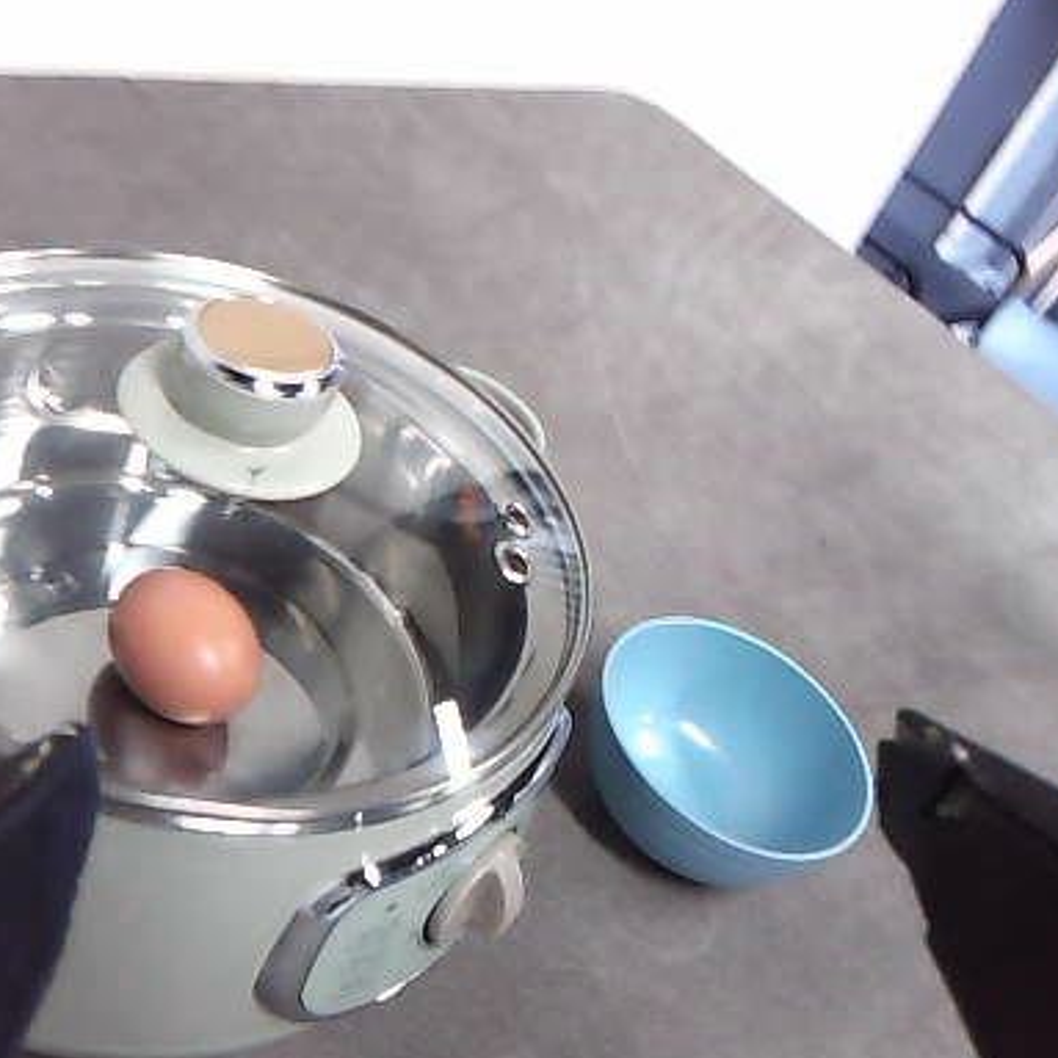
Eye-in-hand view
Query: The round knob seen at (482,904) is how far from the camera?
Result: The depth is 36.2 cm.
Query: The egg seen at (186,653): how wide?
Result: It measures about 5.6 cm.
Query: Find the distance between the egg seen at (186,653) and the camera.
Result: Somewhere near 40.7 cm.
